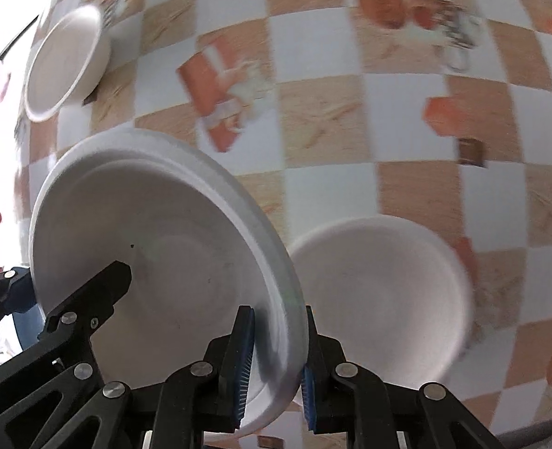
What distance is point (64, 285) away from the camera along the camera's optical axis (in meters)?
0.12

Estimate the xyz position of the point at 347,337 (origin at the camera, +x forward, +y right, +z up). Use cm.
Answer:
(19.2, 5.2, -8.1)

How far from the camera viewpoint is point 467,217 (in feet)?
0.56

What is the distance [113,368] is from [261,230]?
115mm

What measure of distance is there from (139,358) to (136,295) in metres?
0.04

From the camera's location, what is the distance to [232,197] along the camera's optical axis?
3.20 inches

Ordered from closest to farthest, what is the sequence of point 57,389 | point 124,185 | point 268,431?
1. point 57,389
2. point 124,185
3. point 268,431

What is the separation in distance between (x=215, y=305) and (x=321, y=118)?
0.14m

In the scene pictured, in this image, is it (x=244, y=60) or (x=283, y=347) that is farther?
(x=244, y=60)

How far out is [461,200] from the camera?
0.17 metres

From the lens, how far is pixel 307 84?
0.19 m

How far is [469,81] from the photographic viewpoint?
0.16 metres

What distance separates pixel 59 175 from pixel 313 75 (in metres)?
0.17

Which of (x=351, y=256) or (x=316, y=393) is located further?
(x=351, y=256)

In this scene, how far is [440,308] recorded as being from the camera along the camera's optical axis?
0.16 meters

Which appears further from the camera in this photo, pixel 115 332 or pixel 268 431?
pixel 268 431

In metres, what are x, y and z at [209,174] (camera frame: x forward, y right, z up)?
(0.082, -0.019, 0.015)

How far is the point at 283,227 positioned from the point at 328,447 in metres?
0.20

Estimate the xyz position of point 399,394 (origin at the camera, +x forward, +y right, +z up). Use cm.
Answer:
(6.7, 3.6, -4.9)

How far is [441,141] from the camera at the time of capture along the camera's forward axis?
171mm

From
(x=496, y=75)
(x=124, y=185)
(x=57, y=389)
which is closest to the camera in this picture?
(x=57, y=389)

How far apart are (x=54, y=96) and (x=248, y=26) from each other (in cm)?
22.2

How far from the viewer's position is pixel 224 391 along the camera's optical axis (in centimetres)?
6.7
